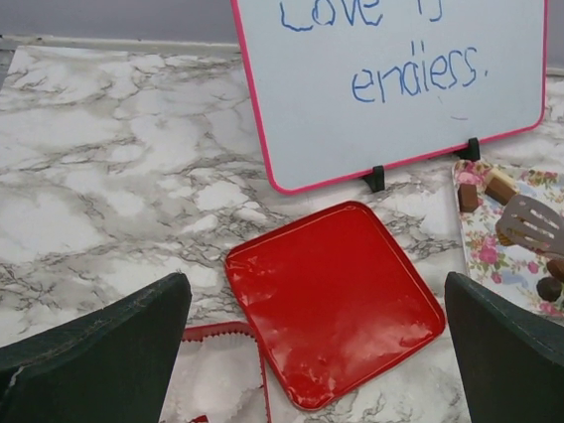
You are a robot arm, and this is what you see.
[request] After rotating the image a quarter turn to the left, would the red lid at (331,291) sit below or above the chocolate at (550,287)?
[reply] below
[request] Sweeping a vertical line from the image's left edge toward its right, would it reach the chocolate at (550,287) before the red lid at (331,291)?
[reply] no
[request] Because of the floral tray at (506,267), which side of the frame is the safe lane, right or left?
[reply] left
